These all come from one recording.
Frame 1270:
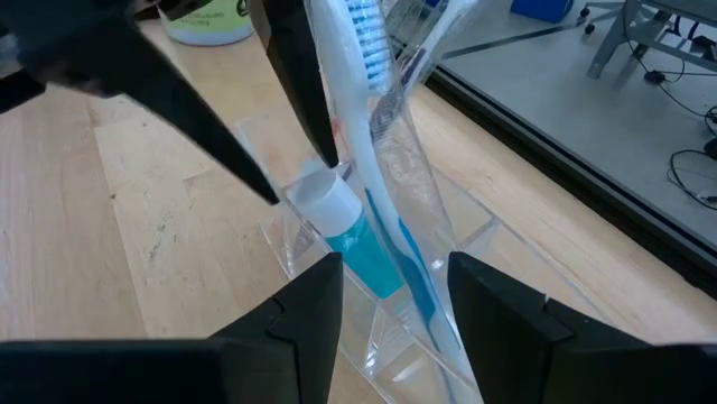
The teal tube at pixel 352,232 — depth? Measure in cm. 16.5
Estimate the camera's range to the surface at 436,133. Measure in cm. 32.5
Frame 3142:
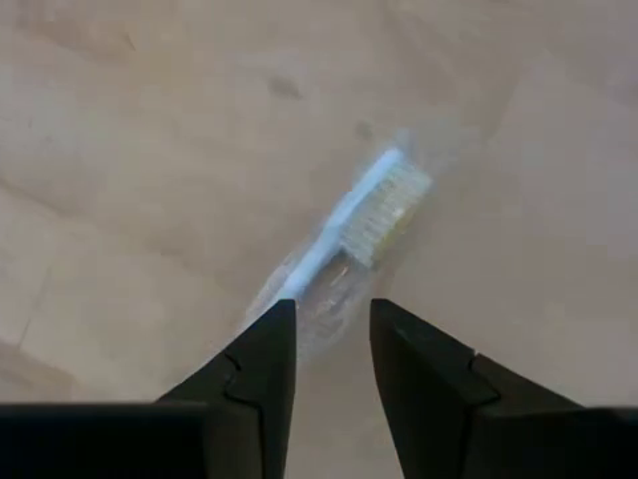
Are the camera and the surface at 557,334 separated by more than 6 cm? Yep.
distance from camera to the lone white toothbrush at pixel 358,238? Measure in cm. 12.9
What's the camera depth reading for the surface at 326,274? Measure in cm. 13.2
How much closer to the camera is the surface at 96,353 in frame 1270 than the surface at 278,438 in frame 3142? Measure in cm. 3.8
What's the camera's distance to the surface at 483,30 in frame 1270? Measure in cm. 259.4
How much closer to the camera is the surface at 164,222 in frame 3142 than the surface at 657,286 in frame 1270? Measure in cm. 9.5
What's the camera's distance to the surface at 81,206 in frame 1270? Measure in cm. 24.2
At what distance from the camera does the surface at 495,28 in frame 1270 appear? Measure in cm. 262.4
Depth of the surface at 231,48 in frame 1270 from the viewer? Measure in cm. 40.8
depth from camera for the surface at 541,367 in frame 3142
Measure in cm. 13.0
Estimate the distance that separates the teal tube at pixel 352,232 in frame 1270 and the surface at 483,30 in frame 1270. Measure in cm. 287.9
